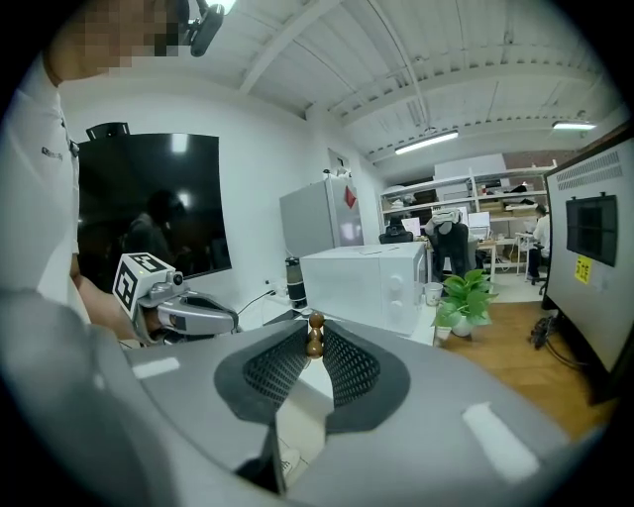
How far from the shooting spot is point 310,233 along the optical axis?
3.766 ft

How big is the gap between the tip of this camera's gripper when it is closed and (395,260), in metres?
0.354

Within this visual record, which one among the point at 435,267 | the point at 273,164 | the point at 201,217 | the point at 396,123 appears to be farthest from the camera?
the point at 396,123

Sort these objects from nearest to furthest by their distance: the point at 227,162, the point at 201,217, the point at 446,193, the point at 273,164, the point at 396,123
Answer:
the point at 201,217
the point at 227,162
the point at 273,164
the point at 396,123
the point at 446,193

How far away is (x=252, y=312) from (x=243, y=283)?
1.385 ft

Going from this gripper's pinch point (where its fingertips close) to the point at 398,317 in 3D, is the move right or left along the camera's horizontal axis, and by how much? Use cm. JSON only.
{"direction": "right", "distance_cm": 24.9}

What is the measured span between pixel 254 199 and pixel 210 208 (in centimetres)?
58.9

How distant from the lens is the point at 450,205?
233.8 cm

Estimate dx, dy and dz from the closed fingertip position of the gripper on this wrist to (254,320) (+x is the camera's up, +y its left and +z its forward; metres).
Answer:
(-0.276, 0.290, 0.524)

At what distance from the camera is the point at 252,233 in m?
1.143

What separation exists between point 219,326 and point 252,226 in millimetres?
1106

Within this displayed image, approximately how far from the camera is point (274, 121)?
1296 mm

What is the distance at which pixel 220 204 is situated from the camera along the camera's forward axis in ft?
2.118

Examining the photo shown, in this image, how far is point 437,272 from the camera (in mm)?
1569

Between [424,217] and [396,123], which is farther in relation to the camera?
[424,217]

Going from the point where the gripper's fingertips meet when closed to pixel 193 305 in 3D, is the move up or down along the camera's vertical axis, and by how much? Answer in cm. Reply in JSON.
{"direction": "down", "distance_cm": 2.3}

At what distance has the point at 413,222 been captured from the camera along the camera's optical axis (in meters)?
2.430

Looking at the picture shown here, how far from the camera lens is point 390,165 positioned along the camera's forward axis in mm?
3402

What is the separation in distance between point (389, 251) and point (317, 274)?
293 millimetres

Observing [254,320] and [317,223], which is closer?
[254,320]

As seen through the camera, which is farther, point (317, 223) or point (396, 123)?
point (396, 123)

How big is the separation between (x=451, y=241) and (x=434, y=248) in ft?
0.844

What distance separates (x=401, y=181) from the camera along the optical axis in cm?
400.9

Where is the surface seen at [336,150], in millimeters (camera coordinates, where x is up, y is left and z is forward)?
(1350, -250, 1790)

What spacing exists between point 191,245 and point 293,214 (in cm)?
81.6

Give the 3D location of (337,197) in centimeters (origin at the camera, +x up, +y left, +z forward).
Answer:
(37.6, -14.0, 103.1)

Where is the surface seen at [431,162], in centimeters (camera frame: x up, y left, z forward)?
(211.5, -275.2, 280.3)
